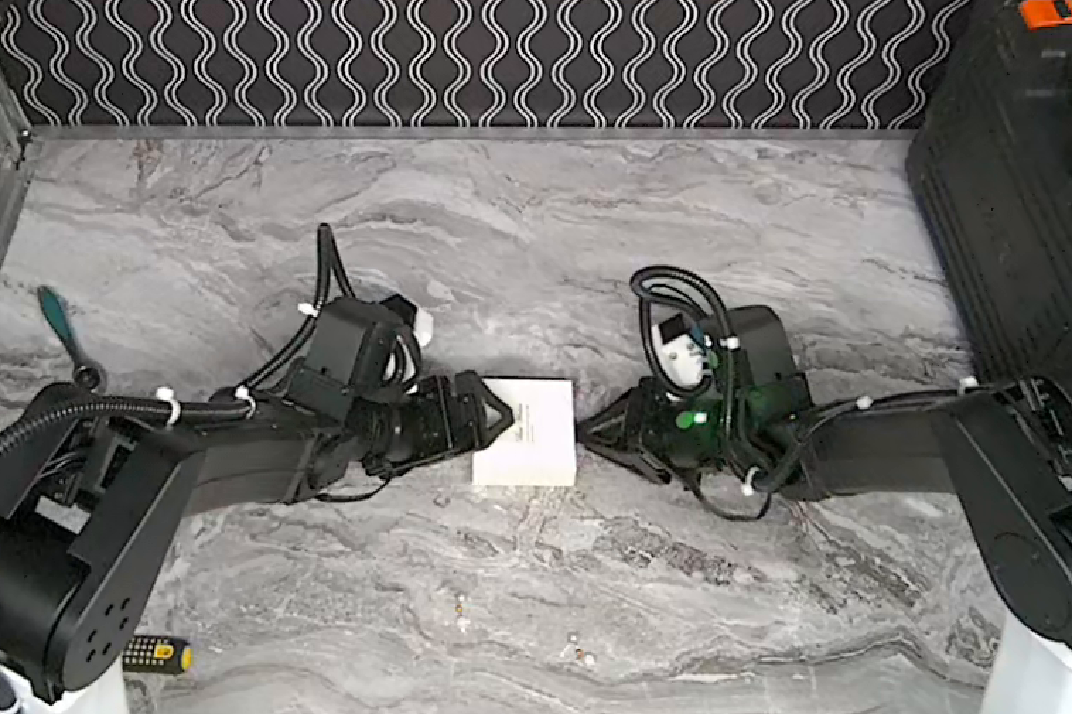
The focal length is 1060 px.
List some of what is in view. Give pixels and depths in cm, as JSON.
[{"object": "black plastic tool case", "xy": [1026, 160], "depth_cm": 92.7}]
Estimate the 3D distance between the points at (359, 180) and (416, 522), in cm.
41.3
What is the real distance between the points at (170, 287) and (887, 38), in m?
0.824
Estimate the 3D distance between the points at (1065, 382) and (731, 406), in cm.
27.9
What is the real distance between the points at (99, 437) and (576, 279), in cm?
62.7
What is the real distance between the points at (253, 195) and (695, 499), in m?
0.568
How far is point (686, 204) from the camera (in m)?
1.173
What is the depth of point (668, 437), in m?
0.878
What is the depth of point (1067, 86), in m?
0.925
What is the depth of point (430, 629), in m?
0.877
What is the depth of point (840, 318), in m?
1.080
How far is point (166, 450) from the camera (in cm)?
52.1
